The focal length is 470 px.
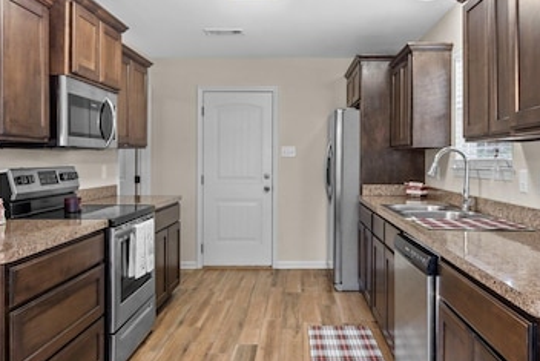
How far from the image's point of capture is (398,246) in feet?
8.25

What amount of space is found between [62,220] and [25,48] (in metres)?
0.92

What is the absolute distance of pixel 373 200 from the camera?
4092 mm

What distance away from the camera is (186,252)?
541 centimetres

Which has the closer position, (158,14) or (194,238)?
(158,14)

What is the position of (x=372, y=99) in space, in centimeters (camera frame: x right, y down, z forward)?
(97, -77, 433)

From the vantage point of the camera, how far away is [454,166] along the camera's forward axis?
11.4 ft

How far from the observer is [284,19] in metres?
3.81

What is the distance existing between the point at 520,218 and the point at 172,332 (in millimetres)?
2432

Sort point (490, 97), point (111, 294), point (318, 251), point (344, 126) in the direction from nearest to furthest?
point (490, 97) → point (111, 294) → point (344, 126) → point (318, 251)

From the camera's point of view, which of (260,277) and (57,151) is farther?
(260,277)

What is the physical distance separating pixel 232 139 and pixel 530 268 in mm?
4160

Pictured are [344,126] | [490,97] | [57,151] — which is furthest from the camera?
[344,126]

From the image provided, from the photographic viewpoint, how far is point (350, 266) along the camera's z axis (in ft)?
14.4

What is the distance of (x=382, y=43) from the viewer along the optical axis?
455 centimetres

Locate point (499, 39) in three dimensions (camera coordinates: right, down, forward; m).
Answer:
(1.01, -0.62, 1.97)

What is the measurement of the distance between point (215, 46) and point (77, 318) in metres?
3.19

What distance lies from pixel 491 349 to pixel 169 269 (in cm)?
304

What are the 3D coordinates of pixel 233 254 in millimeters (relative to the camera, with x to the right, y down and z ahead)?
(-402, 834, 5386)

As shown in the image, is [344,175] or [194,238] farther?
[194,238]

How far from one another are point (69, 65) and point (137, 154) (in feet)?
8.72

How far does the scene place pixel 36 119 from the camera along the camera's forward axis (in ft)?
8.53

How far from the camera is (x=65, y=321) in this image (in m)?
2.25
